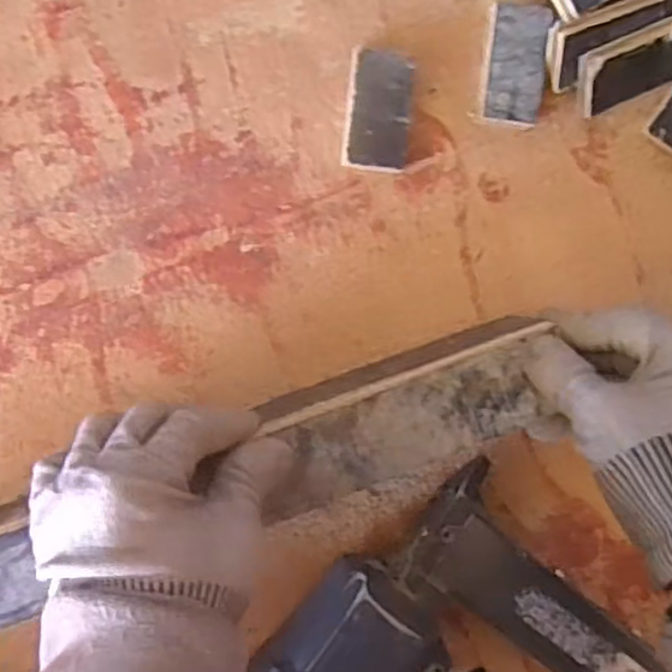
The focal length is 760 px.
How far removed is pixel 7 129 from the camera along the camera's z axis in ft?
1.36

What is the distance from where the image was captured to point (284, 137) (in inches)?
17.42

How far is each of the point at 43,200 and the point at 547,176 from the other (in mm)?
299

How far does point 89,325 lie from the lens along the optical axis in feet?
1.41

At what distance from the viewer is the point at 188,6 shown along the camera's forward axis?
42.8 cm

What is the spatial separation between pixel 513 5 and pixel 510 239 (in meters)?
0.14

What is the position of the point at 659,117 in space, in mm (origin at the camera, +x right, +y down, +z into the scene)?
(195, -132, 471)

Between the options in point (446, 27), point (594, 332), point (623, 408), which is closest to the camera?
point (623, 408)

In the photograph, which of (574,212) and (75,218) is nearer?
(75,218)

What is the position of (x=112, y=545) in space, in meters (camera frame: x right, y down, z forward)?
(-0.094, 0.088, 0.311)

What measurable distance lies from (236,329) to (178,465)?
0.13 meters

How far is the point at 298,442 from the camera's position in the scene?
39.1 cm

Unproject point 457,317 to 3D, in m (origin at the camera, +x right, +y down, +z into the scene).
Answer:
(0.073, -0.011, 0.465)

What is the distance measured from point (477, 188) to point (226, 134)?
0.504 ft

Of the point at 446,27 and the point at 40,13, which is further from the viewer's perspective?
the point at 446,27

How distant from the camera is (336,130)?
0.45 meters

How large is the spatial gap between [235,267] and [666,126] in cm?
27.3

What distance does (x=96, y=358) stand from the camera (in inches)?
16.93

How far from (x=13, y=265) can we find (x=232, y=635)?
0.782 ft

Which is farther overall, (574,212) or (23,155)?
(574,212)

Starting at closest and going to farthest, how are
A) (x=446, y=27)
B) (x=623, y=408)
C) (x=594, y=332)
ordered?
1. (x=623, y=408)
2. (x=594, y=332)
3. (x=446, y=27)

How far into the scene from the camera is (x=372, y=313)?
0.46 meters

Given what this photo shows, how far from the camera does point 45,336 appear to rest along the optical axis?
0.42 metres
